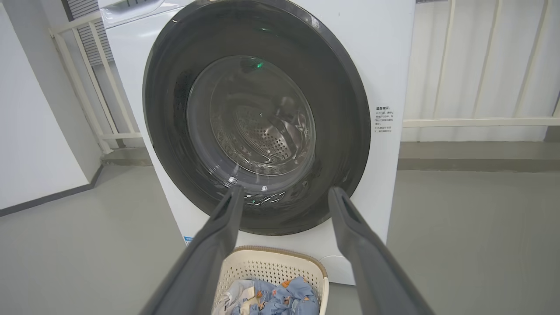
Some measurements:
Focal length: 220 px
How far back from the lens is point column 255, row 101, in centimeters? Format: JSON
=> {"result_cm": 45.2}
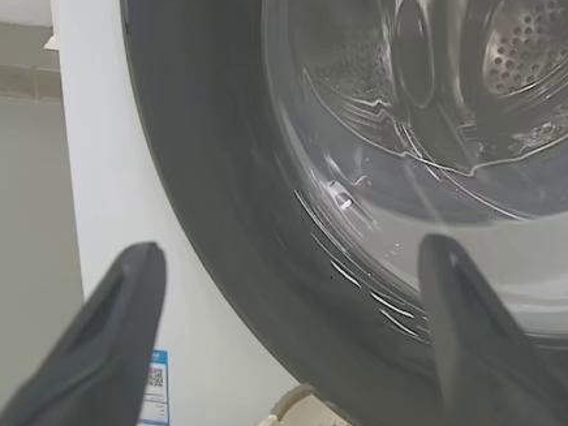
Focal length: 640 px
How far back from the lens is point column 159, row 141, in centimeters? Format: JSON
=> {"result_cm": 44.4}
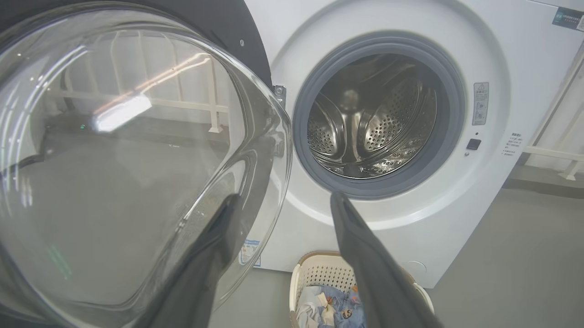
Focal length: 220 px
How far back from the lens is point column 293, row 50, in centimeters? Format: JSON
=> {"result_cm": 37.8}
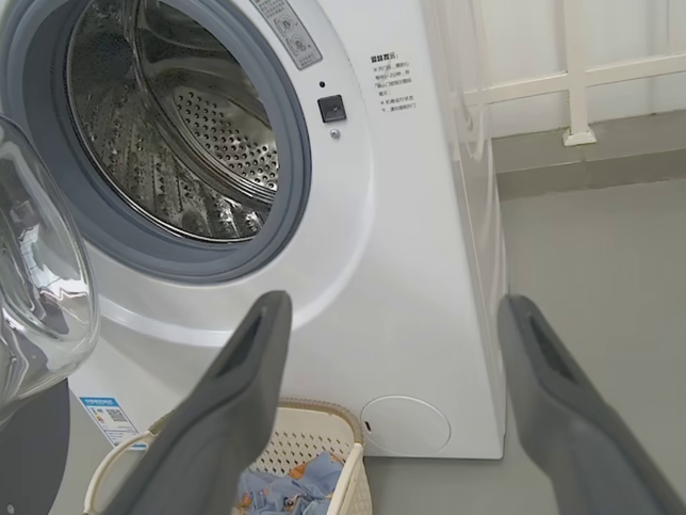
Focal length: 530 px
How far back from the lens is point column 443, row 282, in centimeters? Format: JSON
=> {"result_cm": 48.5}
